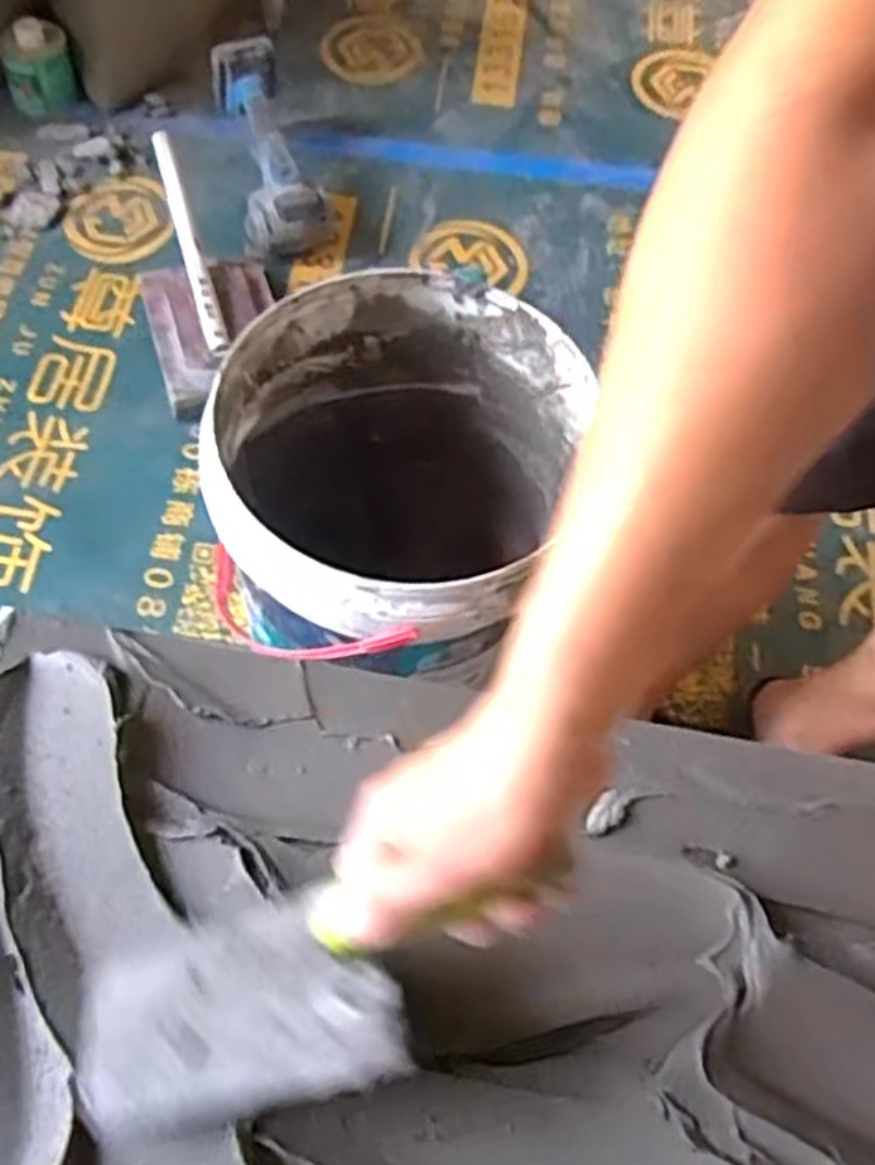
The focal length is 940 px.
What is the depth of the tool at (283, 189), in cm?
129.5
